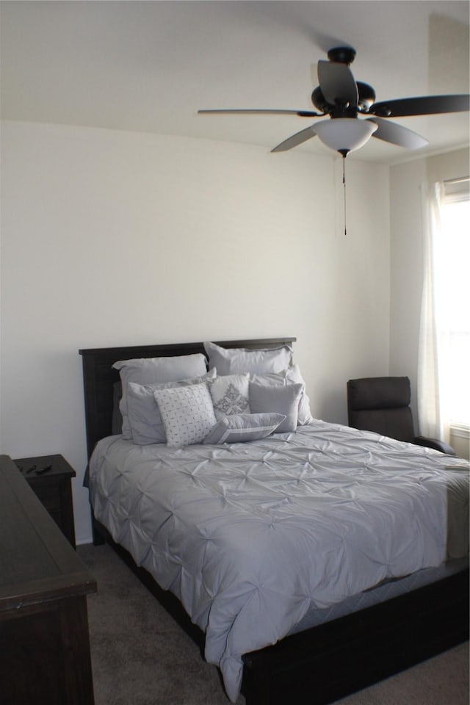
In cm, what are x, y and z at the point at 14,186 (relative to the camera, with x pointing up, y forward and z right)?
(98, 334, -129)

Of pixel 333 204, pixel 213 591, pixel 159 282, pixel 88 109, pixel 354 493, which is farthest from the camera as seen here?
pixel 333 204

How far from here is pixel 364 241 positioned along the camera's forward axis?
4.66m

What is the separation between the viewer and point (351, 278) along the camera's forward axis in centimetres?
463

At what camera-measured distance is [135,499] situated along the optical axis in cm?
268

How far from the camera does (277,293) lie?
4.29 meters

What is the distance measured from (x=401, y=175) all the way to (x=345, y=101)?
232 cm

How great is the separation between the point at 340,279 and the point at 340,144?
91.8 inches

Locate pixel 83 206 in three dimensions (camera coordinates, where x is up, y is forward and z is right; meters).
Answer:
(0.91, 3.54, -0.94)

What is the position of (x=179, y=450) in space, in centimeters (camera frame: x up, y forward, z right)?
(-53, 309, -30)

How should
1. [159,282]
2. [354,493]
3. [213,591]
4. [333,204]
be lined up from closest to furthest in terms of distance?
[213,591]
[354,493]
[159,282]
[333,204]

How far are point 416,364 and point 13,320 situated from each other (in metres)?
2.94

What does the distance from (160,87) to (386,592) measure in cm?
257

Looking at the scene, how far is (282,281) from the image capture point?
4.30m

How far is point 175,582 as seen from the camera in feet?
7.30

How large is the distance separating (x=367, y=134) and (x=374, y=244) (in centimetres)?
252

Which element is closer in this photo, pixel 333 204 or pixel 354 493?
pixel 354 493

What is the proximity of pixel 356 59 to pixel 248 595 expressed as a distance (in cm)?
230

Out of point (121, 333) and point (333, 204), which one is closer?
point (121, 333)

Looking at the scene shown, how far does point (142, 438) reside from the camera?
3234mm

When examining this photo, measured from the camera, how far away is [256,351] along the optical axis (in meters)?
3.91

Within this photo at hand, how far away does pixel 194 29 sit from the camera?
7.52 feet

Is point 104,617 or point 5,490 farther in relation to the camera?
point 104,617
